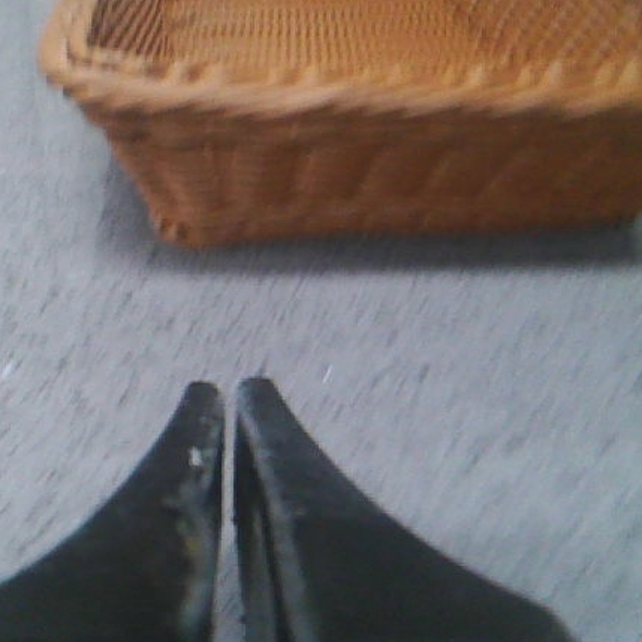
<question>image from the wrist: is it up or down to get on the brown basket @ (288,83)</question>
<answer>Up</answer>
<question>Tell me the sideways distance I'd have to cover to line up with the brown basket. Measure in mm.</question>
<answer>Right: 17 millimeters</answer>
<question>Robot self-check: advance 50 millimeters in gripper direction; still short of the brown basket? Write 1 for yes and 0 for no.</question>
<answer>1</answer>
